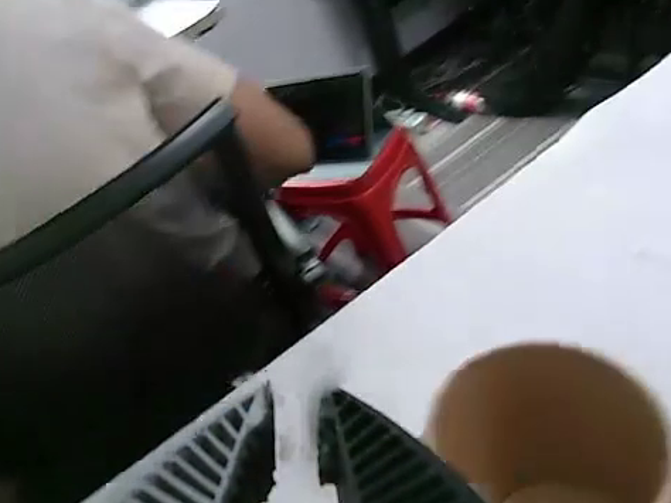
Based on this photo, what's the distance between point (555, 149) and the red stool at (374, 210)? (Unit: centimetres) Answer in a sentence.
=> From point (555, 149) to the red stool at (374, 210) it is 87.1 centimetres.
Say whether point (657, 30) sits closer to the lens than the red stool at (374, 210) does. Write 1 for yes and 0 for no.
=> 0
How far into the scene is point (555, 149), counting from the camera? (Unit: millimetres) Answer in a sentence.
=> Looking through the camera, point (555, 149) is about 641 millimetres away.
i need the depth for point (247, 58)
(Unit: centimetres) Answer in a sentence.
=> From where the picture was taken, point (247, 58) is about 245.1 centimetres away.
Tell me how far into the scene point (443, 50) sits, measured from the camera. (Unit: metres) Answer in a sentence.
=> Seen from the camera, point (443, 50) lies at a depth of 2.742 metres.
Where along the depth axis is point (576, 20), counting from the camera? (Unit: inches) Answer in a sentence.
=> Point (576, 20) has a depth from the camera of 81.5 inches.
